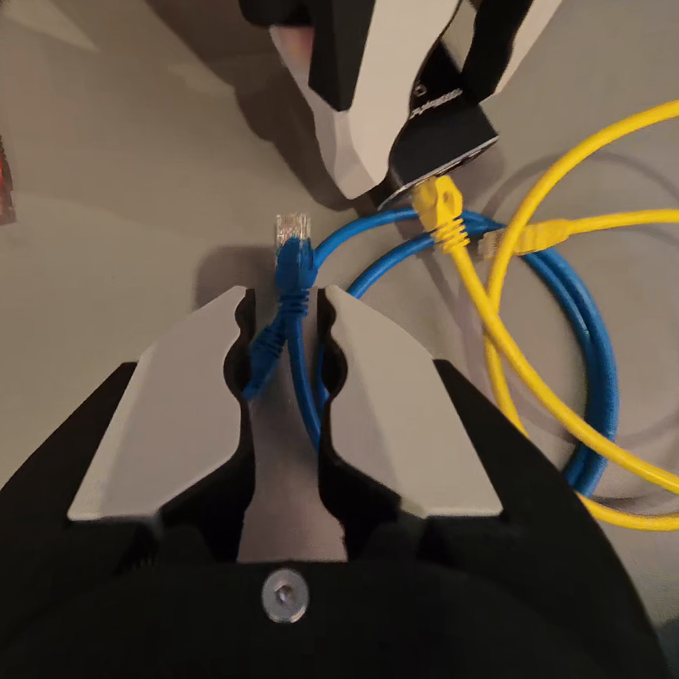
Input: Find the distance between pixel (575,262) and the camera. Use centimeters. Return JSON.
Output: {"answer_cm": 21.1}
Input: Find the distance between pixel (14,299) and the camera. Use centimeters. Return JSON.
Output: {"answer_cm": 13.9}
Input: Find the distance between pixel (410,47) and the camera. Use centimeters. Return JSON.
Output: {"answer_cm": 9.5}
Input: Find the distance between pixel (220,254) and the camera. Use centimeters. Return JSON.
Output: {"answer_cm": 16.3}
